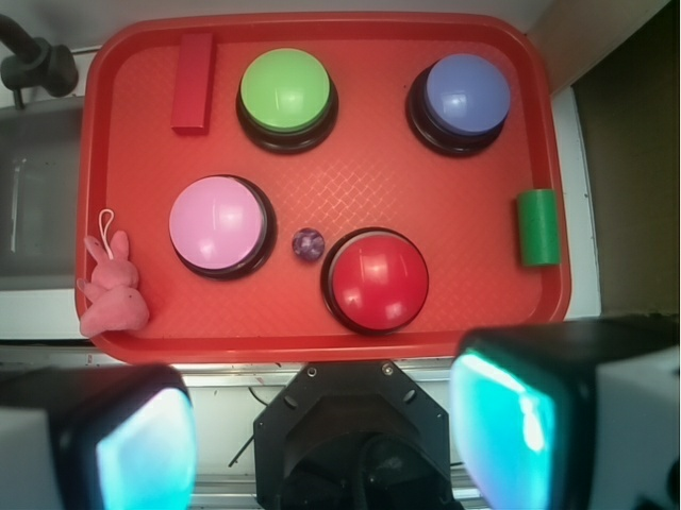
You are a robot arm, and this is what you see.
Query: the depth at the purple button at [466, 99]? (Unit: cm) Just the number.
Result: 26.9
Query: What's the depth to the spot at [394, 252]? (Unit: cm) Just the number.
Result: 25.9
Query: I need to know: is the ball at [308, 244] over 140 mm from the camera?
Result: yes
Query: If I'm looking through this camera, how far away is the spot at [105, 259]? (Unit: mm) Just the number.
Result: 272
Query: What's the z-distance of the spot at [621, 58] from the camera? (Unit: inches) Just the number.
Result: 10.0
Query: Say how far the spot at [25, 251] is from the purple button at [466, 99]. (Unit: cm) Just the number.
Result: 39.6
